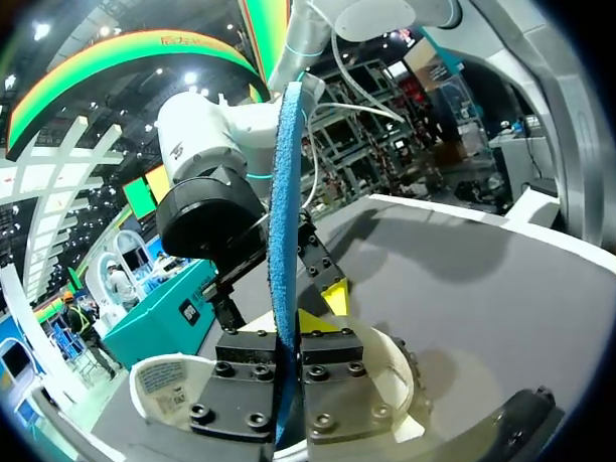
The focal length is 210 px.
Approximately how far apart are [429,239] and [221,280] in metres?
0.342

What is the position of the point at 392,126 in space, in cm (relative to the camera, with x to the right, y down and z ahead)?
(104.7, -128.7, 226.1)

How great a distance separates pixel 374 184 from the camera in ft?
8.018

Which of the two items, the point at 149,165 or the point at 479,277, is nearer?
the point at 479,277

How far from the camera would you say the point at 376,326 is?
0.235 m

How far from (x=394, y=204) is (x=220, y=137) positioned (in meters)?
0.545

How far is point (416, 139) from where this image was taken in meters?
2.245

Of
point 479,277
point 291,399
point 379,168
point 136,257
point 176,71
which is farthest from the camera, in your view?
point 136,257

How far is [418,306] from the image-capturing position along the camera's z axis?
225 mm

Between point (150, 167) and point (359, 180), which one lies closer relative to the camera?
point (359, 180)

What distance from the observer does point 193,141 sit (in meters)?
0.195

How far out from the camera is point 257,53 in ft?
12.496

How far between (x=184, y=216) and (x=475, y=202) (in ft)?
7.804

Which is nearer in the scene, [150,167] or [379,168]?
[379,168]

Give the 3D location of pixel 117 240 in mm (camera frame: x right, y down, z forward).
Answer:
(-4715, 213, 3705)

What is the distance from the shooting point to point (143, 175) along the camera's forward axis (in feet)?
17.133

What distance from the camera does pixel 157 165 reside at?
5.543m

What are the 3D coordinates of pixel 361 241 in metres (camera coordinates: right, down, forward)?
(0.129, 0.024, 0.500)

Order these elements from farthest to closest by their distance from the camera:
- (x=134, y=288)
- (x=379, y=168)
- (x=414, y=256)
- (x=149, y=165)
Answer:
1. (x=149, y=165)
2. (x=134, y=288)
3. (x=379, y=168)
4. (x=414, y=256)

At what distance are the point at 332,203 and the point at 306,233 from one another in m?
2.406

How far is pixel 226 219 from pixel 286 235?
0.097 meters

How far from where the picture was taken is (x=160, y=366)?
8.8 centimetres

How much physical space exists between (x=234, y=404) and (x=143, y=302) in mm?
767
